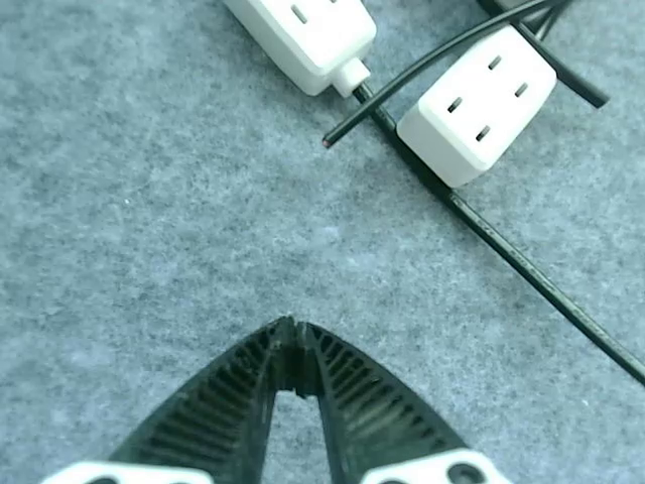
**Estimate depth: the white outlet sockets at pixel (476, 106).**
about 5.5 inches

**Depth ordering question: point (211, 383) in front of point (623, 135) relative to the camera?**
yes

**If you measured straight from the white outlet sockets at pixel (476, 106) to point (121, 220) with a ruler, what would you get?**
about 4.5 inches

**What is the direct line distance between point (211, 383) and point (54, 463)?**
about 2.8 inches

**Estimate depth: point (506, 134).**
about 5.5 inches

**What's the distance from my viewpoint to point (121, 220)?**
about 5.5 inches

**I want to know how far point (543, 464) is from point (623, 135).**
about 4.6 inches

